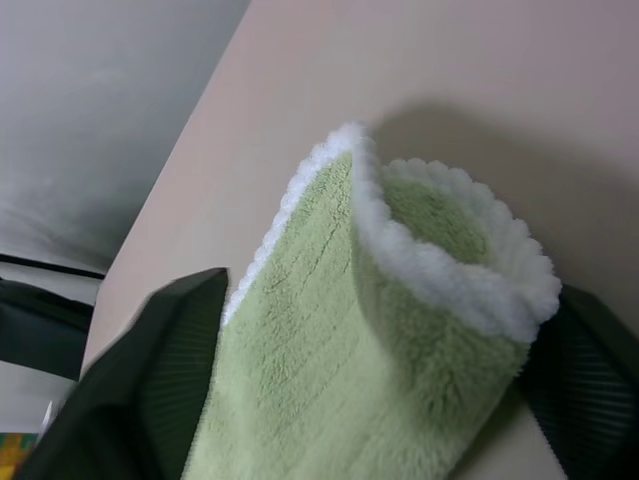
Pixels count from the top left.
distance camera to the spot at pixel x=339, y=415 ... 12 cm
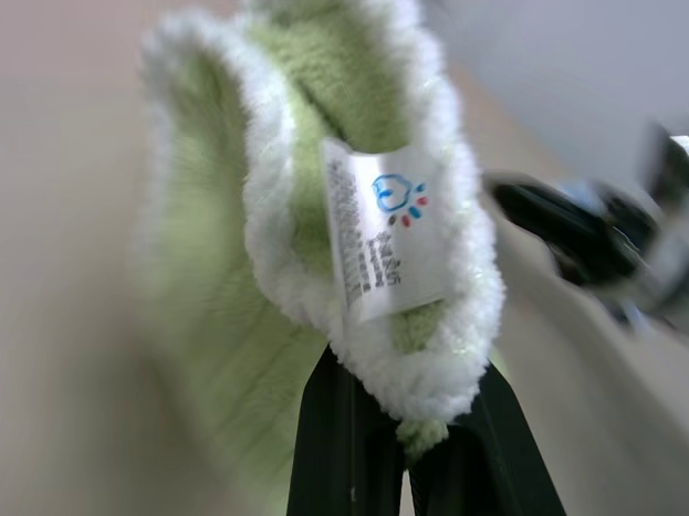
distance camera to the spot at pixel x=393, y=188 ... 8 cm
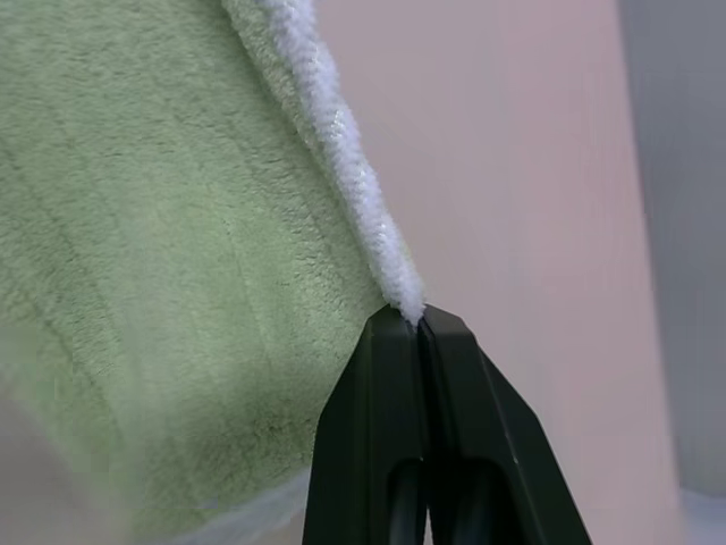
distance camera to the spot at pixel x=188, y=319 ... 10 cm
